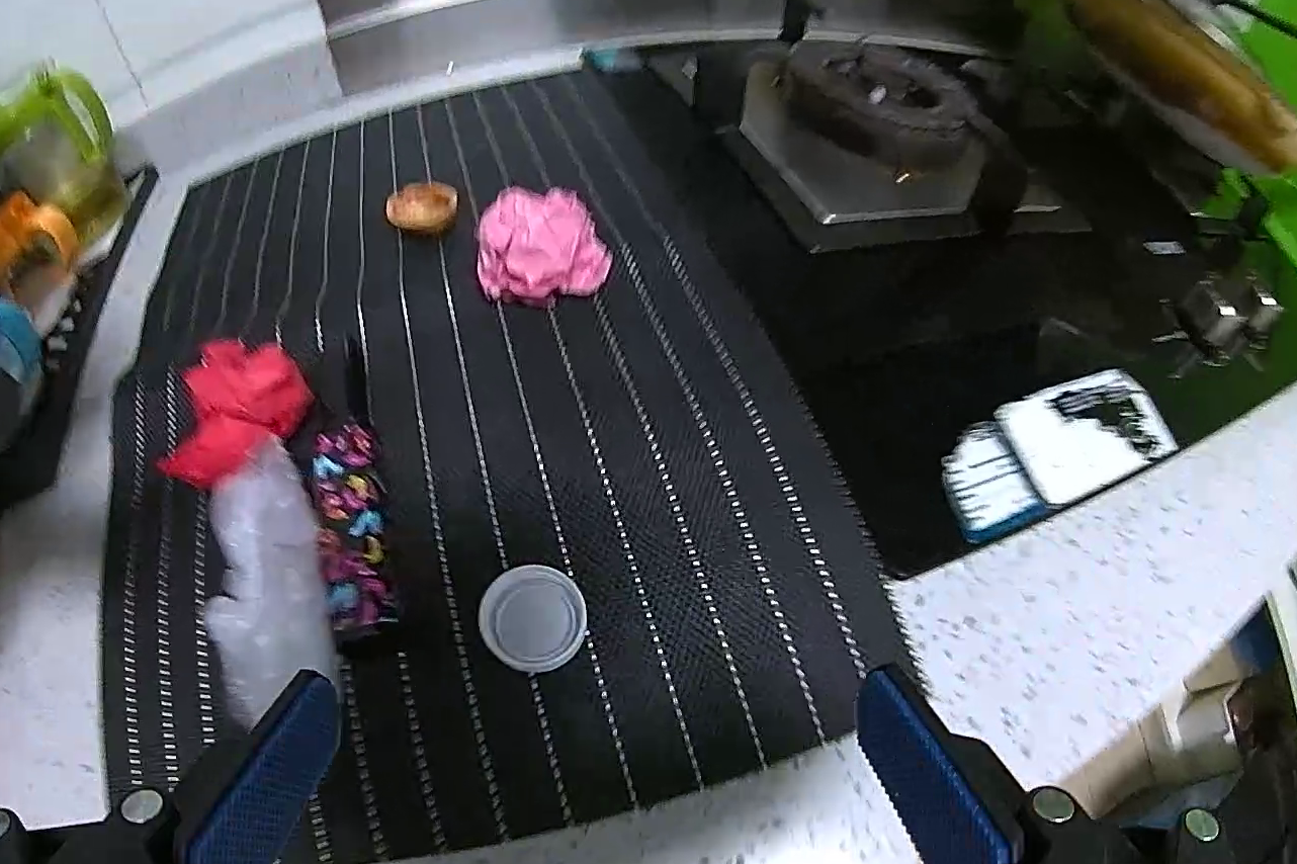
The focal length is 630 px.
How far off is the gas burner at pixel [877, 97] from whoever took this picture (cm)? approx. 26.8 centimeters
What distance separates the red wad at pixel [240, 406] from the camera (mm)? approx. 192 millimeters
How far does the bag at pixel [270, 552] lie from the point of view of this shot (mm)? approx. 165 millimeters
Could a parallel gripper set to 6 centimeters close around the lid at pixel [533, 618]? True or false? true
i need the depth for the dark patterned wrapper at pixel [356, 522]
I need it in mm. approx. 186 millimeters
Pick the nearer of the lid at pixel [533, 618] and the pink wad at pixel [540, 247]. the lid
